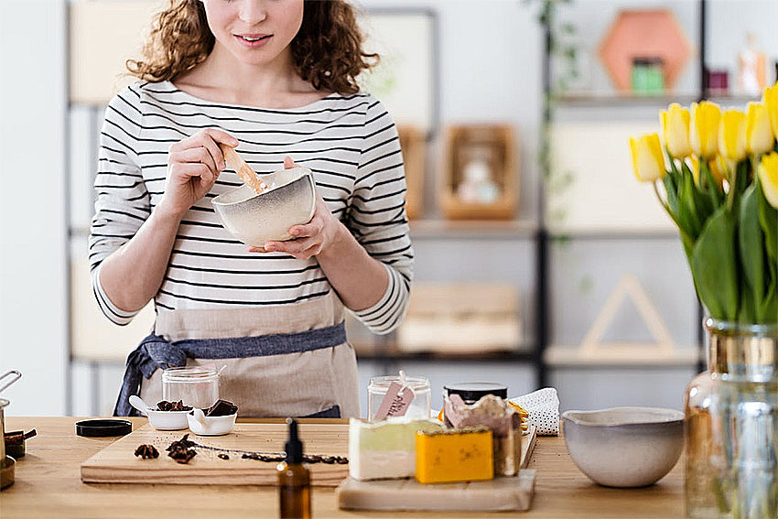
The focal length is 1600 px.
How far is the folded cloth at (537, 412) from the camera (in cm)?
206.7
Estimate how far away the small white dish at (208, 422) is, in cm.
197.1
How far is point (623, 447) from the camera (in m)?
1.746
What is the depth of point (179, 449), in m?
1.837
